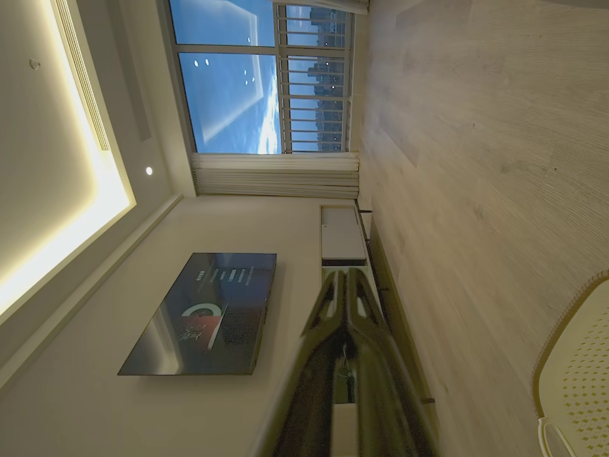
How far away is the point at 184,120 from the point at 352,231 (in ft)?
9.52

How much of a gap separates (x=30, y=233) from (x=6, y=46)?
1.49 metres

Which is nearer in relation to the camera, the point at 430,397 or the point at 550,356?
the point at 550,356

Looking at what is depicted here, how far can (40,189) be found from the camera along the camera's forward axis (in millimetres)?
2844

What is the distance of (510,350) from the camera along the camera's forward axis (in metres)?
0.79

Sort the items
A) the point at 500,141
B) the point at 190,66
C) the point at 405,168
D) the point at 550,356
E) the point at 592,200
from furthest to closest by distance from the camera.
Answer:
the point at 190,66 > the point at 405,168 > the point at 500,141 > the point at 592,200 > the point at 550,356

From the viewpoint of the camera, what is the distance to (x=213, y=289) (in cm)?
237.7

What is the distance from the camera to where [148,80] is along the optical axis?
3976mm

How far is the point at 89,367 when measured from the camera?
1967 mm

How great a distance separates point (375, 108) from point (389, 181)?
3.308 feet

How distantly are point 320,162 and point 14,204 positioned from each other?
2.80m

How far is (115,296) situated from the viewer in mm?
2578

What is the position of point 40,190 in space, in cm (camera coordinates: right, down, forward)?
(-218.4, -31.4, 284.3)

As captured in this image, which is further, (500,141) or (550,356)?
(500,141)

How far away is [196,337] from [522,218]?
6.103 feet

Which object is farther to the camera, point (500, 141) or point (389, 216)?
point (389, 216)

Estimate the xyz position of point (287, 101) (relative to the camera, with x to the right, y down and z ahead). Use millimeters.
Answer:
(-209, -1640, 4137)

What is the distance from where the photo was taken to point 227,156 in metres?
4.25

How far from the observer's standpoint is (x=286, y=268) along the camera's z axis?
270.7 centimetres

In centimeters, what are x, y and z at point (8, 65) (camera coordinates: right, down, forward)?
(-233.6, -129.6, 266.9)

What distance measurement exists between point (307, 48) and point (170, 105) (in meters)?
1.82

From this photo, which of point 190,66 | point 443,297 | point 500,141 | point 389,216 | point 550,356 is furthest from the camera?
point 190,66

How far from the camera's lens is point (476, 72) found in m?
0.96
